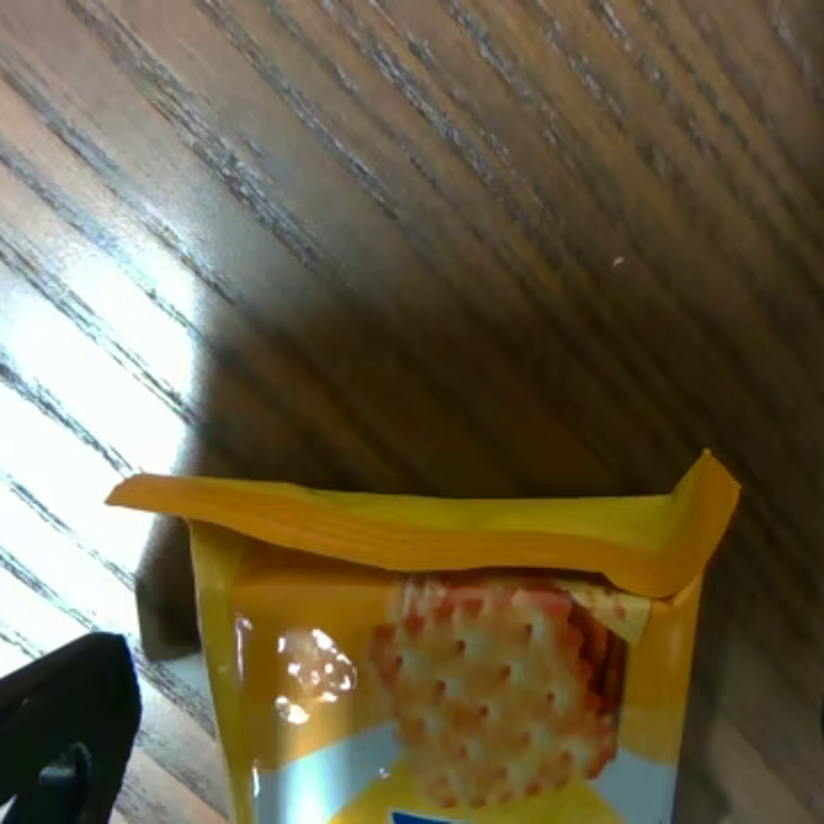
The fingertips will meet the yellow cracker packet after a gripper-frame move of 2 mm to the left, 21 mm up and 15 mm back.
